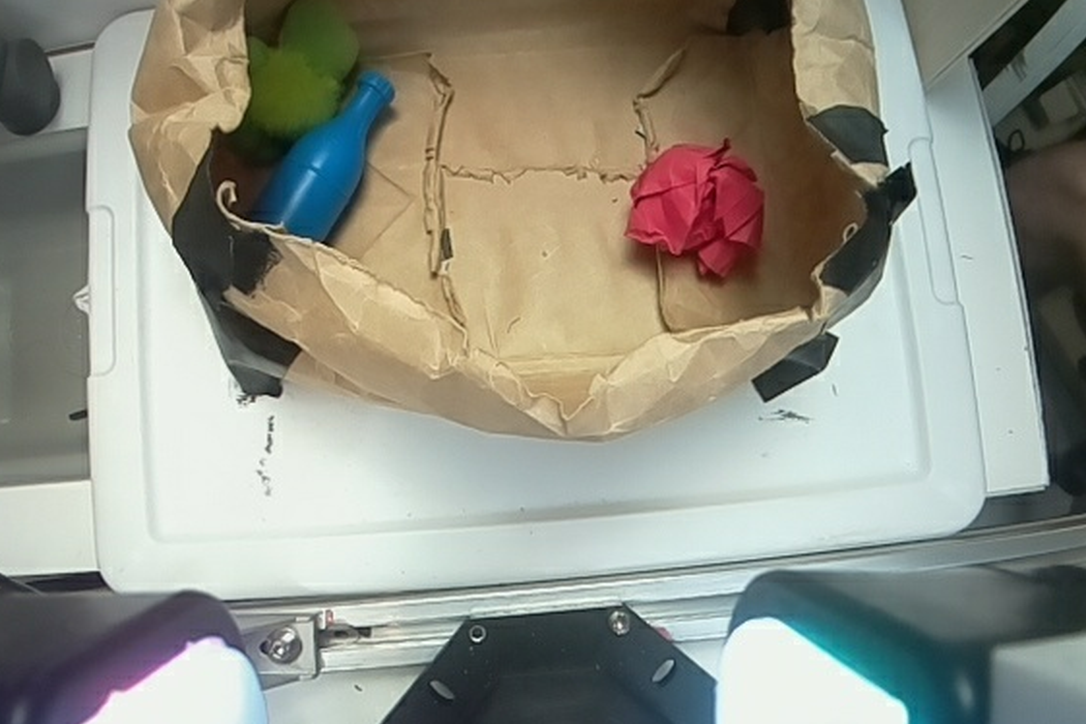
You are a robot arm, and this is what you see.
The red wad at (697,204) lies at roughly 25cm from the camera.
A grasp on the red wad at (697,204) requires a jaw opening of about 5cm.
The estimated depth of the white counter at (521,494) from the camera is 29cm.
